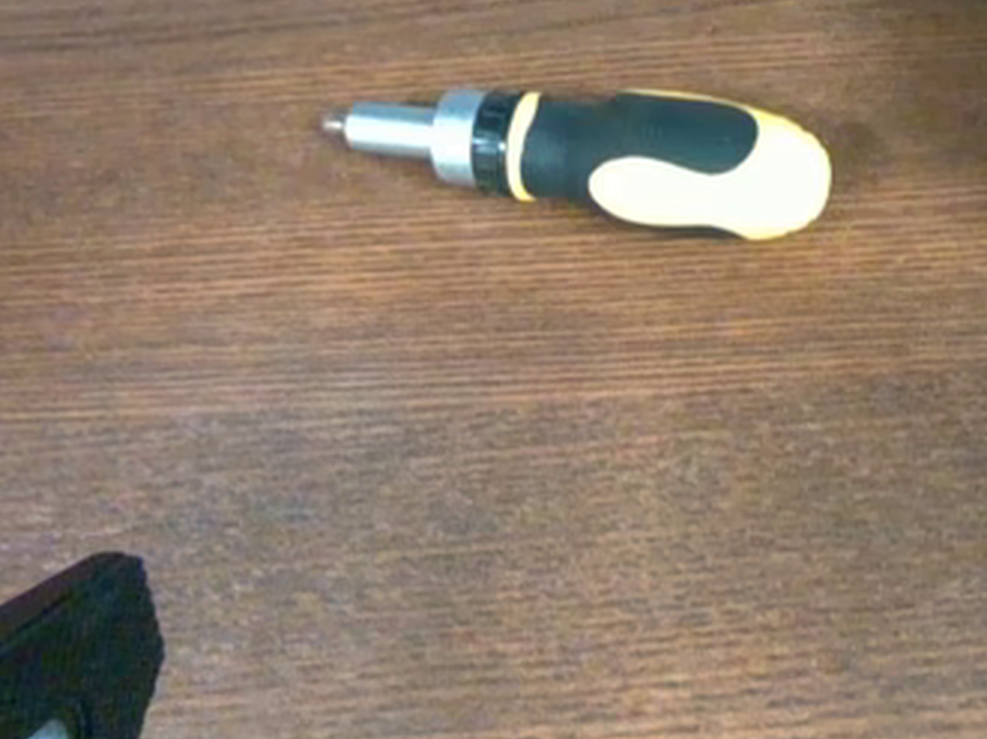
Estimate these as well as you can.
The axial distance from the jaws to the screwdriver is 116 mm.
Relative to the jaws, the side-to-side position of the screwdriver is 10 mm to the right.
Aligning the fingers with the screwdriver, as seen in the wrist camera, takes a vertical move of 4 mm up.
